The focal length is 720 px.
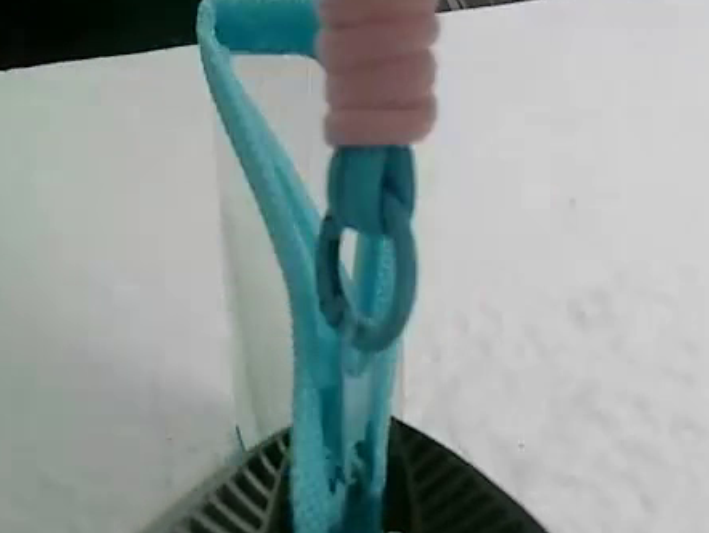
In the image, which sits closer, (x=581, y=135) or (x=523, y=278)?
(x=523, y=278)

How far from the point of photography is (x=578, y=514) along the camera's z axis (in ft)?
1.042

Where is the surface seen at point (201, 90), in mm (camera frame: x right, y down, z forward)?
(-96, -111, 463)

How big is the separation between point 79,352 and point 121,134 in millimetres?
147

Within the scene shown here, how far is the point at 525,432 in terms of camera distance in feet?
1.116

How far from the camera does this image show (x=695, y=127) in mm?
459

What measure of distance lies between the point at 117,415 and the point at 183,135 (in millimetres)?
180

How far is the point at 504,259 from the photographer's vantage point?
399 millimetres

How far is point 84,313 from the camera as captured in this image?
37.1 centimetres

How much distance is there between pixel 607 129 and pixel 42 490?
374 millimetres

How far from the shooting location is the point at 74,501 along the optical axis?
1.039 ft

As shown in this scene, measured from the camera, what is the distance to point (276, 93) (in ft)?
1.500

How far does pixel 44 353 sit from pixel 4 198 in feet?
0.354

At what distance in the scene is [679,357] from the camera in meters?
0.365

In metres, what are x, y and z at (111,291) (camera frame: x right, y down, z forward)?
(-0.126, 0.013, 0.378)

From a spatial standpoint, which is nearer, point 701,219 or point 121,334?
point 121,334

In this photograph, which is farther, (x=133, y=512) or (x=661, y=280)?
(x=661, y=280)

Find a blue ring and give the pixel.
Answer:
[366, 276]
